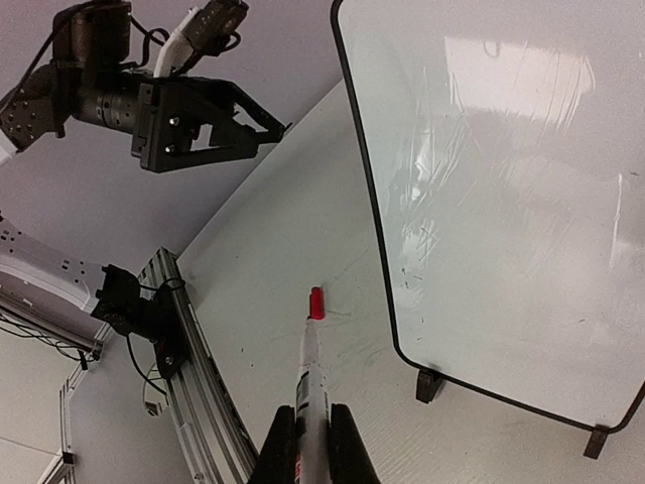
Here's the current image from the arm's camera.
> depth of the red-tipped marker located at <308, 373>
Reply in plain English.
The depth is 0.107 metres.
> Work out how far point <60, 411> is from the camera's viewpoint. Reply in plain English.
I'd say 0.703 metres.
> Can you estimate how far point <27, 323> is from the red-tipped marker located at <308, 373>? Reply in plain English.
My estimate is 0.794 metres.
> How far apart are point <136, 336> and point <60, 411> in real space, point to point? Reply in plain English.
My estimate is 0.447 metres.
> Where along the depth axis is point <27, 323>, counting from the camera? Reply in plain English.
Point <27, 323> sits about 0.570 metres away.
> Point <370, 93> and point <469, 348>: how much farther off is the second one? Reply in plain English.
I'd say 0.043 metres.
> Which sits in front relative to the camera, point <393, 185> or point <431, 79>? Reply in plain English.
That would be point <431, 79>.
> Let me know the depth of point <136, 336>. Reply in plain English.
It's roughly 0.627 metres from the lens.
